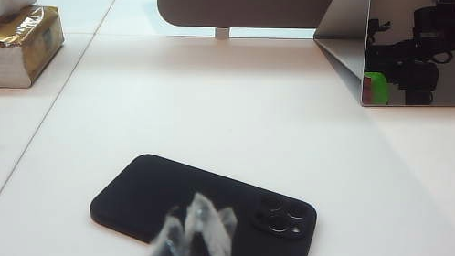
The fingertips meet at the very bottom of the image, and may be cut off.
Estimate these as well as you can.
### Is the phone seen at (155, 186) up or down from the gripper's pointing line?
down

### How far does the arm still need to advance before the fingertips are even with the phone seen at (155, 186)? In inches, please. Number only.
7.2

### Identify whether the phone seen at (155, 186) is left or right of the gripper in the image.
left

